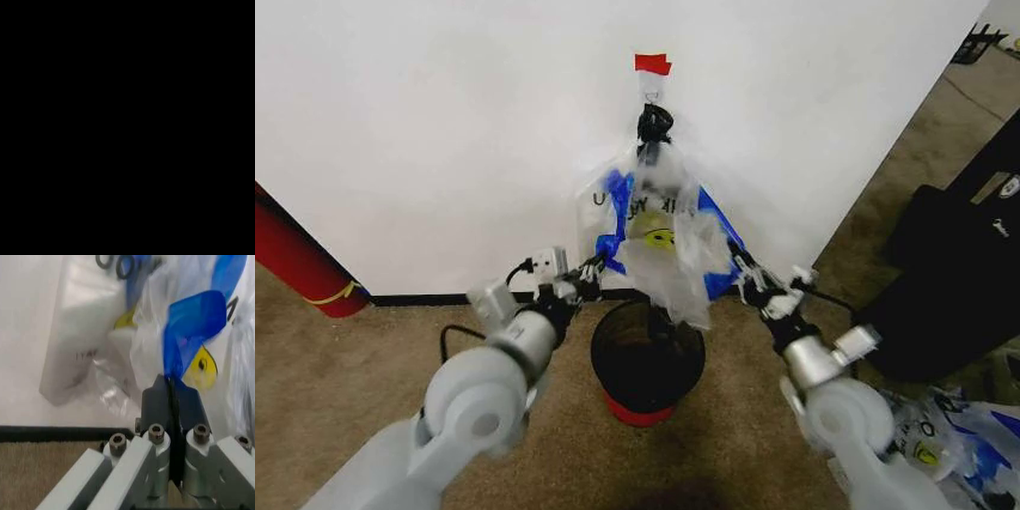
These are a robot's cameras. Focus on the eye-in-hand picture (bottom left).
Question: How far from the camera would you say the bag at (189, 320) is?
Answer: About 0.127 metres.

Question: i need the depth for the spot at (3, 466)
Answer: About 0.498 metres.

Question: What's the difference between how far the spot at (31, 377) is and how far the spot at (62, 341) is from the camera?
Answer: About 0.114 metres.

Question: Give me the depth of the spot at (51, 267).
Answer: About 0.301 metres.

